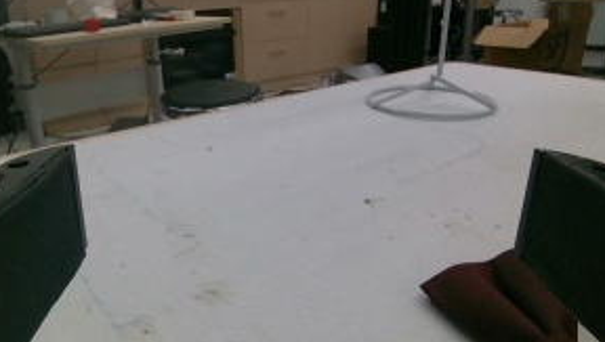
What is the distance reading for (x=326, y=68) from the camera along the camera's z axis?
11.110ft

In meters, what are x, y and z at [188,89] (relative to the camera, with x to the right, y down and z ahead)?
(-0.370, -0.264, 1.427)

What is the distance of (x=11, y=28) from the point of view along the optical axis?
1.312 meters

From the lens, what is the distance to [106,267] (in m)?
0.230

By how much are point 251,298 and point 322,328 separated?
36 millimetres

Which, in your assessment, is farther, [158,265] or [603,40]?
[603,40]

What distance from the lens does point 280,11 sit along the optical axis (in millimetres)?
3021

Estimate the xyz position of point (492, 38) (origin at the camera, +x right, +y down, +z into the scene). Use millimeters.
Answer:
(899, -635, 2237)

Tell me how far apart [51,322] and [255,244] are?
0.349 feet

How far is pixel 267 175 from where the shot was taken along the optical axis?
0.339 m

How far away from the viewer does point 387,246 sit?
254mm

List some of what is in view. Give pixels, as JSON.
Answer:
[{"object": "bow tie", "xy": [522, 315]}]

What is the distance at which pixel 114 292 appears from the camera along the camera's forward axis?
0.696ft

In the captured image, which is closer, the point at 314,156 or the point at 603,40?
the point at 314,156

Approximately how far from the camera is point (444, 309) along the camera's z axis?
0.670 feet

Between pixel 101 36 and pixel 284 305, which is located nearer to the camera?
pixel 284 305

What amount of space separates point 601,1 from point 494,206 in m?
2.120

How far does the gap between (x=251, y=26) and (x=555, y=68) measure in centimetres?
174.4
